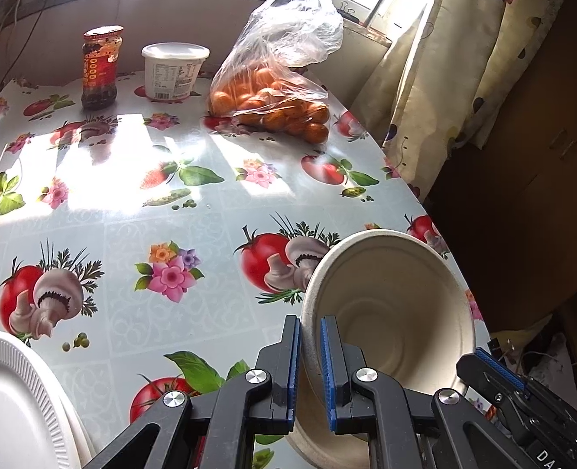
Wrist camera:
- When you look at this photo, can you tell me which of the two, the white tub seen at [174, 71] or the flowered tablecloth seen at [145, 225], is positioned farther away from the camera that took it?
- It's the white tub.
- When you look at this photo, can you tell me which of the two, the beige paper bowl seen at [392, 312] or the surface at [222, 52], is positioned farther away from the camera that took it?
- It's the surface at [222, 52].
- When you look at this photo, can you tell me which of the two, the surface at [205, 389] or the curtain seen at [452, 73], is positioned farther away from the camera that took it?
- It's the curtain seen at [452, 73].
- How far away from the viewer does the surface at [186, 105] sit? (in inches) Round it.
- The depth is 15 inches.
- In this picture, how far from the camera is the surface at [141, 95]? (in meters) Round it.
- Roughly 0.37 meters from the viewpoint.
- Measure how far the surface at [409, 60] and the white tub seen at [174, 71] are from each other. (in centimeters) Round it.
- I'd say 49 centimeters.
